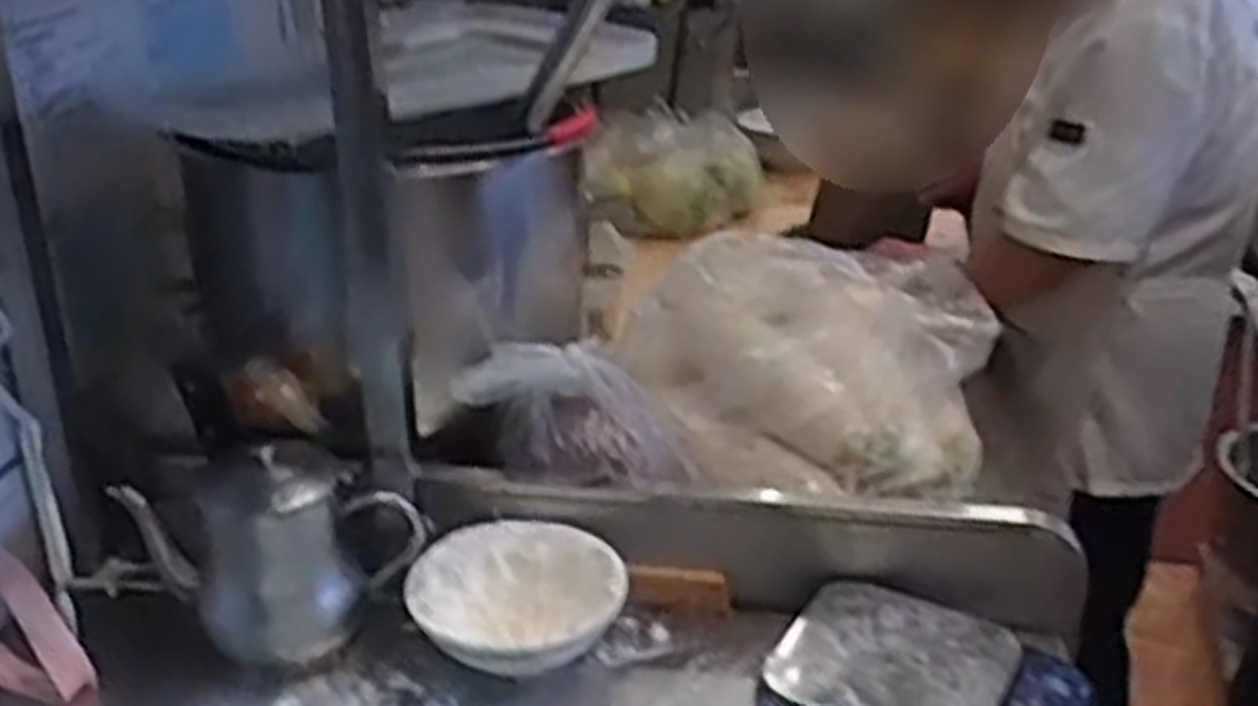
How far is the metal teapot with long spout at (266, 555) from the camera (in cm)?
93.9
